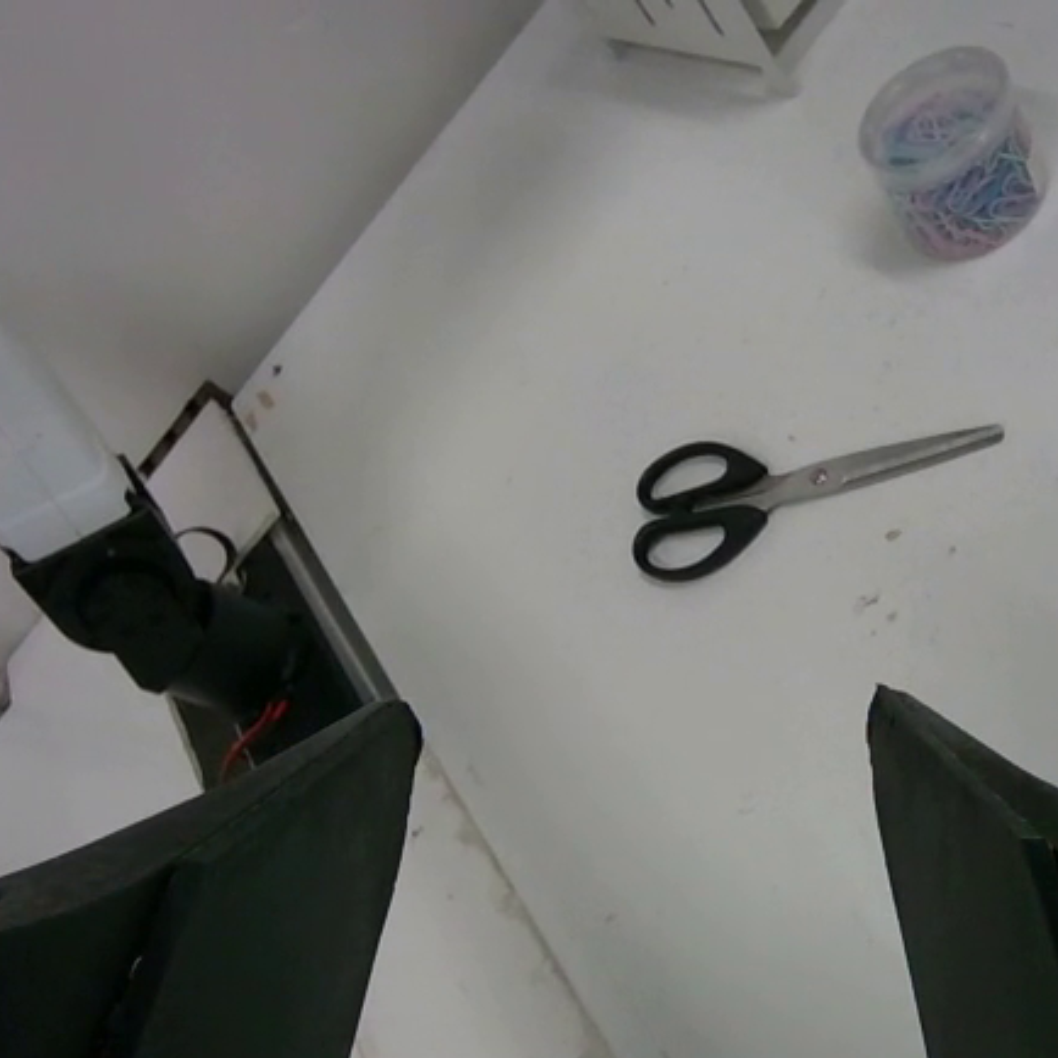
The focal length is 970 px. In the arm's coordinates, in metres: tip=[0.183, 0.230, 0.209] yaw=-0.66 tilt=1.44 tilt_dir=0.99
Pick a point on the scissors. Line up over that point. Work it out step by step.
Scissors: pixel (793, 481)
Going straight down, the gripper lands at: (999, 930)
Gap right in the picture ≈ -0.047 m
Gap up in the picture ≈ 0.178 m
Picture right, in the arm's axes = (cos(yaw), sin(yaw)) = (cos(-0.66), sin(-0.66)) = (0.790, -0.613)
Picture up, in the arm's axes = (-sin(yaw), cos(yaw)) = (0.613, 0.790)
Move = gap right * picture right + gap up * picture up = -0.047 * (0.790, -0.613) + 0.178 * (0.613, 0.790) = (0.072, 0.169) m
Goal = tip + move = (0.183, 0.230) + (0.072, 0.169) = (0.255, 0.399) m
Distance to move = sqrt(0.072^2 + 0.169^2) = 0.184 m
Lined up already (within 0.02 m)? 0.184 >= 0.02, so no
